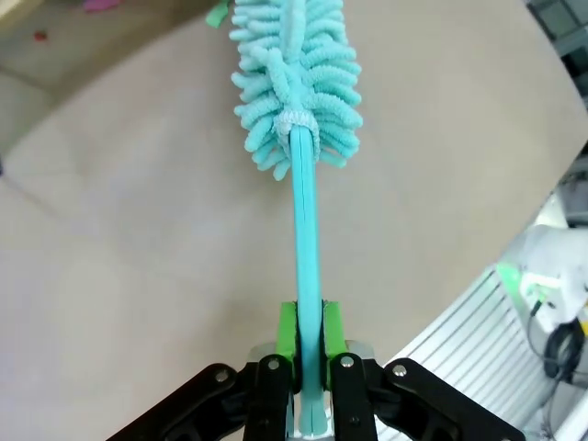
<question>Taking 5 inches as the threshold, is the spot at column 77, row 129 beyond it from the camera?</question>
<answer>yes</answer>
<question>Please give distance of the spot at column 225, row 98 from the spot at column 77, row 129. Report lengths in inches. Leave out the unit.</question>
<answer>6.0</answer>
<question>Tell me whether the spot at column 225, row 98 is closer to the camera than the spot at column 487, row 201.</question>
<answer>yes</answer>
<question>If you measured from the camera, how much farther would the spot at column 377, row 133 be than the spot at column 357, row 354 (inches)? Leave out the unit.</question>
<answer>8.6</answer>
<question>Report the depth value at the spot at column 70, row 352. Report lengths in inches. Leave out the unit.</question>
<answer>10.1</answer>
